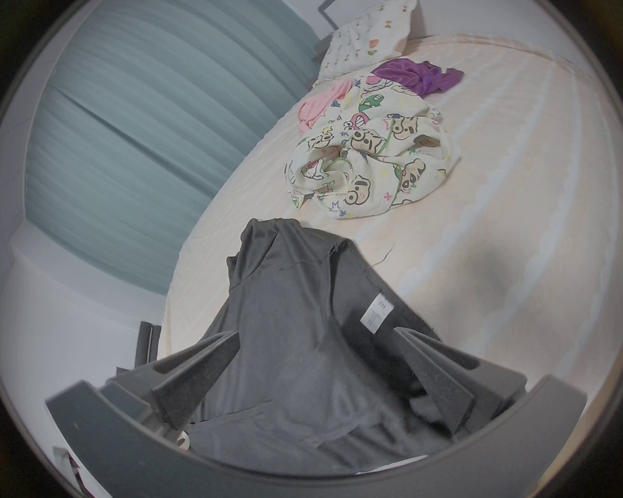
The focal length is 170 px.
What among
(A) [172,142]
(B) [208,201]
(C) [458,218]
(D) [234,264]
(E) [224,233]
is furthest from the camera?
(B) [208,201]

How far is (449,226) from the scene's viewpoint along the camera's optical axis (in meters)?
0.13

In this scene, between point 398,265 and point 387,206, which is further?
point 387,206

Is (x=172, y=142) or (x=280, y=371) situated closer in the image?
(x=280, y=371)

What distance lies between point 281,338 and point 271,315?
3.9cm

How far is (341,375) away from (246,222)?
1.338 ft

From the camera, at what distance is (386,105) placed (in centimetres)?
17.8

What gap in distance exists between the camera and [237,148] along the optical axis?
118.2 cm

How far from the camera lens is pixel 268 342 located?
0.672ft

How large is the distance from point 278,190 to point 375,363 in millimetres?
378

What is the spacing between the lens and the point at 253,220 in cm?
35.6

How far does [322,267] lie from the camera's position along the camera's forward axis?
0.19 metres

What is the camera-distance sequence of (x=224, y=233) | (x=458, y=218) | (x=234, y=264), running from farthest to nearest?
(x=224, y=233) → (x=234, y=264) → (x=458, y=218)

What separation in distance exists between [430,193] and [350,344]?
0.18m

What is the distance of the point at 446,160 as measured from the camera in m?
0.12

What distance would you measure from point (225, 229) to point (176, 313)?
1.631ft

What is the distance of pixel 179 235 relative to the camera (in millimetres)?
1488

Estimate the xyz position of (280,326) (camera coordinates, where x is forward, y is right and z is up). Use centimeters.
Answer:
(20.4, -4.0, -10.0)

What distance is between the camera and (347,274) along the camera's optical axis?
0.18 meters

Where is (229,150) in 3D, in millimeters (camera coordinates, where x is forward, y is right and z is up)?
(1169, -671, 806)

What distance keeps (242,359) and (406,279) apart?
0.26m

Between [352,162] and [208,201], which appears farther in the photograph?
[208,201]

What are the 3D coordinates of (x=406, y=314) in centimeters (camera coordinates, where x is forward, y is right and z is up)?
(12.6, 8.1, -5.5)
